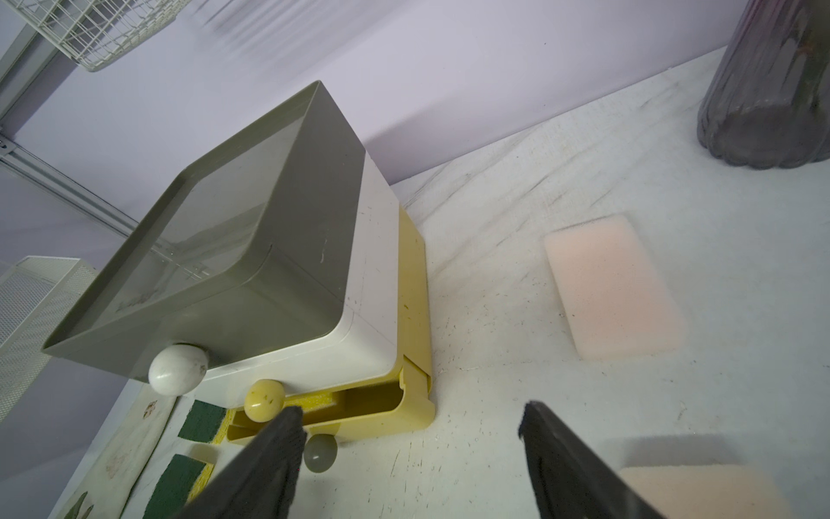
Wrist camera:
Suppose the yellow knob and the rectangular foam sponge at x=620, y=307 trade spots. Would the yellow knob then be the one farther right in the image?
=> yes
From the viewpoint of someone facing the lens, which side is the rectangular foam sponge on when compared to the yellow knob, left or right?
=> left
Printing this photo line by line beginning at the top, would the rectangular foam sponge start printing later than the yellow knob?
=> no
